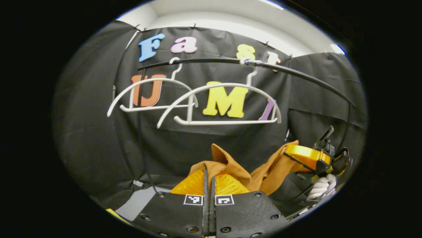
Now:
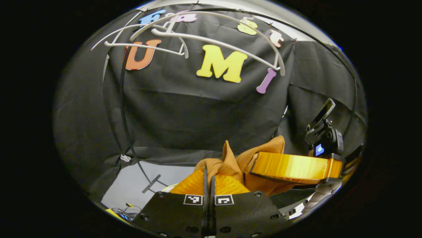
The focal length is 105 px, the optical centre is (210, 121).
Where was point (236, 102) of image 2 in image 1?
[240, 135]
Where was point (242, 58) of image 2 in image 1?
[243, 93]
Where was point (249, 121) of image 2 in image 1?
[253, 150]
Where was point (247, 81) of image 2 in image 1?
[250, 113]
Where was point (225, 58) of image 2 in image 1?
[227, 94]
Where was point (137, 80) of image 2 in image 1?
[148, 117]
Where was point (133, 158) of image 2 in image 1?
[145, 183]
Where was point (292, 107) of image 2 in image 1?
[293, 131]
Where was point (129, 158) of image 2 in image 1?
[141, 183]
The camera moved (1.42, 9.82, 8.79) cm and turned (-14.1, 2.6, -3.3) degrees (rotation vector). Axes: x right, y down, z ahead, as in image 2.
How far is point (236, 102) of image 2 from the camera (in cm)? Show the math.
In image 1: (240, 135)
Lens distortion: small
With the camera's turn undone = (240, 135) rotated by (14.1, -2.6, 3.3) degrees = (235, 111)
Shift in y = 111 - 102 = 9 px, too small to triangulate
Depth ≈ 82.3 cm
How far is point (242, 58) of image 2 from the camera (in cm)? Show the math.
In image 1: (243, 93)
Lens distortion: too large to triangulate
Depth ≈ 62.6 cm
